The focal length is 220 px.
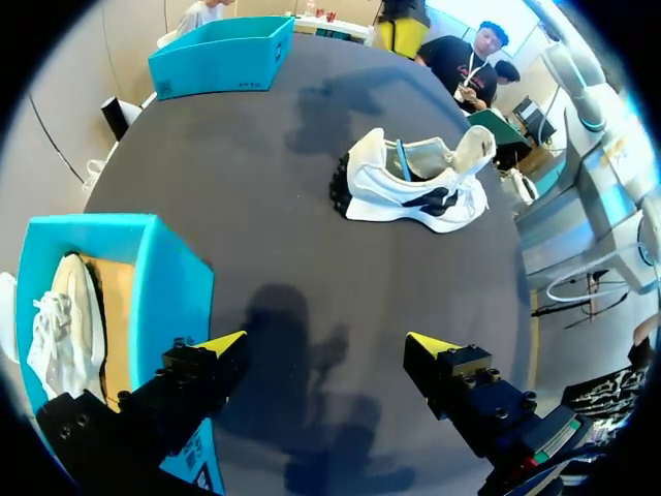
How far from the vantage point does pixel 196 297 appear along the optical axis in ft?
0.610

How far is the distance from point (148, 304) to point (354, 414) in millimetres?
252

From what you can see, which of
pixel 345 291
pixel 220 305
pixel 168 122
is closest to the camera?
pixel 220 305

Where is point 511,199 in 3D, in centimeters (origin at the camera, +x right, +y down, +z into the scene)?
(143.8, -41.6, 122.7)

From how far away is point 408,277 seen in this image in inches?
11.54

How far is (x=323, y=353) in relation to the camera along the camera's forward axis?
23.7 centimetres

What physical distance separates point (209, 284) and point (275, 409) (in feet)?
0.544

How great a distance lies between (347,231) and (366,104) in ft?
1.141

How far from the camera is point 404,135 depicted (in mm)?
406

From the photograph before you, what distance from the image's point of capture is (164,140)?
287 mm

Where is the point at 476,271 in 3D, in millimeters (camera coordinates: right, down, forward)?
(267, 33, 328)

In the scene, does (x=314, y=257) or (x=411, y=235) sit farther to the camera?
(x=411, y=235)

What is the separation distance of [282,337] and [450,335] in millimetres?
244

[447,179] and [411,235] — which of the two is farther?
[411,235]

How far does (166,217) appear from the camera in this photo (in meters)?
0.246

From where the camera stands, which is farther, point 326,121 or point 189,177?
point 326,121

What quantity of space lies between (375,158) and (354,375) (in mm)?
252

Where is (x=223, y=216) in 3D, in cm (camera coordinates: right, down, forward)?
(-14.0, -4.9, 26.6)

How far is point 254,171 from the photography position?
29.8 cm

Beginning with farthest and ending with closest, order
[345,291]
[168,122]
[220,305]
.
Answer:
[168,122]
[345,291]
[220,305]

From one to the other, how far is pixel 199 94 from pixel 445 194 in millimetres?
555

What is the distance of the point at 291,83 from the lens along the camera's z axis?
15.89 inches

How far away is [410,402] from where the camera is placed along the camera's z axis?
0.233 m
